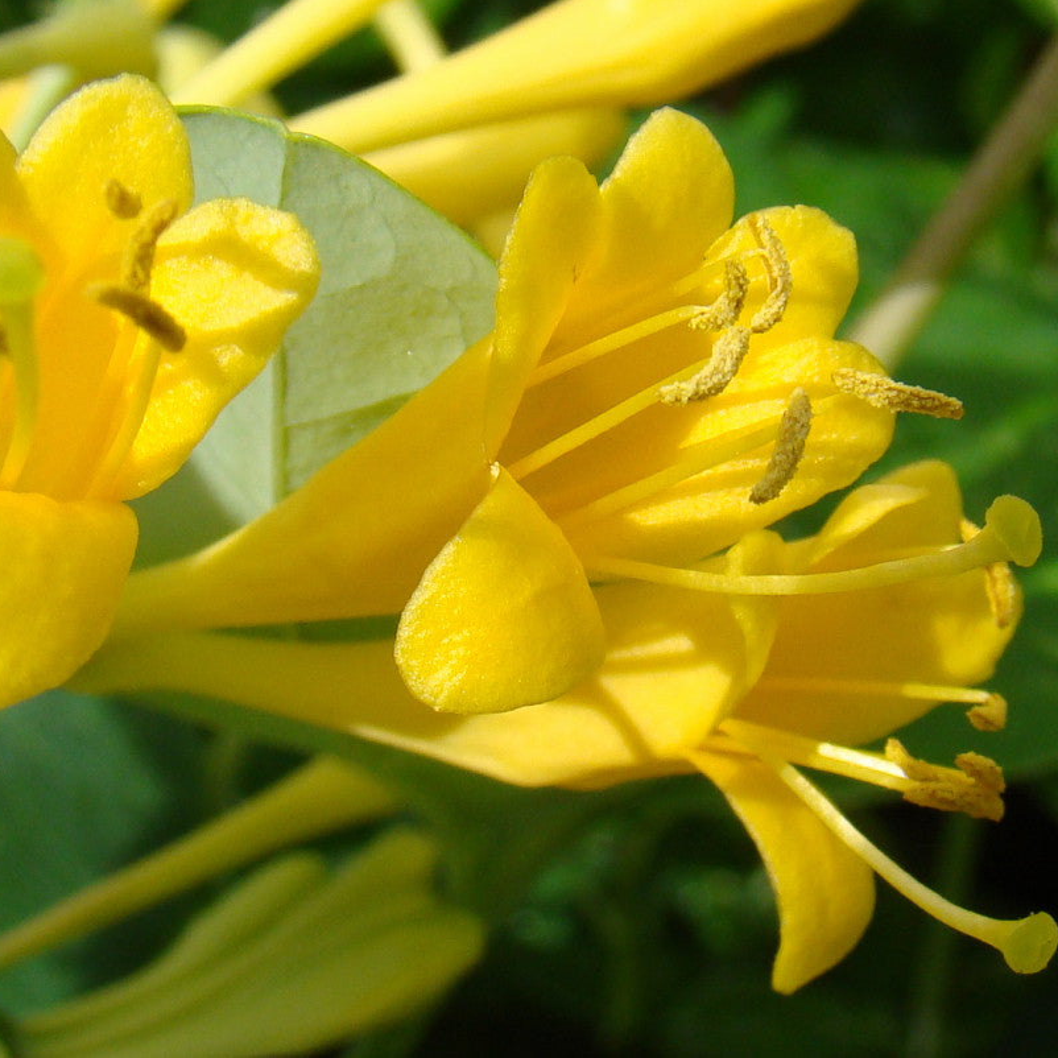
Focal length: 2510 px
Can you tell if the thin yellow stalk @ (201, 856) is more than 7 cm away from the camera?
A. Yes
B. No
A
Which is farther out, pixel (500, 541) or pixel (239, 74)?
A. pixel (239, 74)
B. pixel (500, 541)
A
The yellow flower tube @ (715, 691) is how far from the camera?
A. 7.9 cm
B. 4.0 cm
A
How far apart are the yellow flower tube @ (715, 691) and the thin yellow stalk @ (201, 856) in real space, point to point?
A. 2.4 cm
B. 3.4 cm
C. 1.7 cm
B
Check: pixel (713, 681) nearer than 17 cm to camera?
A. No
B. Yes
B
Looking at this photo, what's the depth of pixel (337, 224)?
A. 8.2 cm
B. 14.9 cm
A
